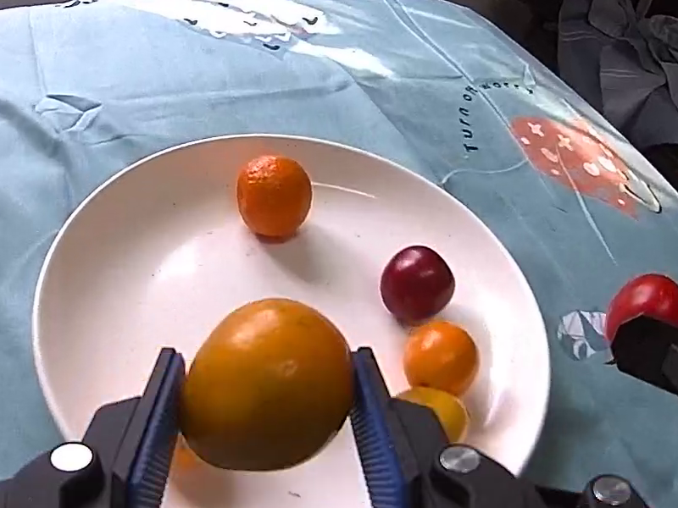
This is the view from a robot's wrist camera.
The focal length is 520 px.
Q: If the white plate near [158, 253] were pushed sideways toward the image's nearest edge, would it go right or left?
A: left
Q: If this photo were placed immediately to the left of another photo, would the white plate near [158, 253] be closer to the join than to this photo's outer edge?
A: no
